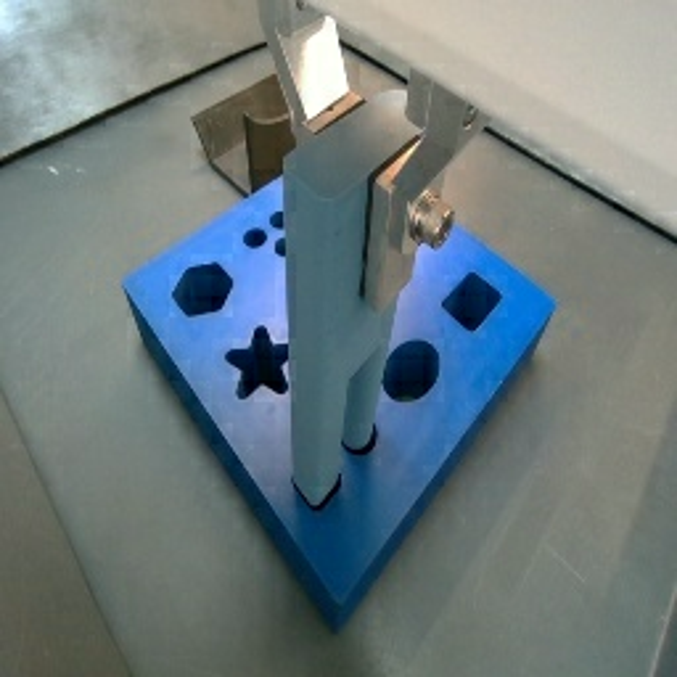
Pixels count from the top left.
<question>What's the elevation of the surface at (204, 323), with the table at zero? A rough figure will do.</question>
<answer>Approx. 2 inches.</answer>
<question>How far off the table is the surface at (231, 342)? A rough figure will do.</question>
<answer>Approx. 2 inches.</answer>
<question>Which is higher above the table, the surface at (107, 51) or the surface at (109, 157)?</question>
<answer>The surface at (107, 51).</answer>
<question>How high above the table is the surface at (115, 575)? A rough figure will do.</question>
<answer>Approx. 0 inches.</answer>
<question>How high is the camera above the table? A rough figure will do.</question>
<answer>Approx. 10 inches.</answer>
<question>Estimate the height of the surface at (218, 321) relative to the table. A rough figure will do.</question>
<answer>Approx. 2 inches.</answer>
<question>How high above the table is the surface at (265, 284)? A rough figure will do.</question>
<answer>Approx. 2 inches.</answer>
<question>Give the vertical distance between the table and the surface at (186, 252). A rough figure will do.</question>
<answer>Approx. 2 inches.</answer>
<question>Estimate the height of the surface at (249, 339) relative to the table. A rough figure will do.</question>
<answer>Approx. 2 inches.</answer>
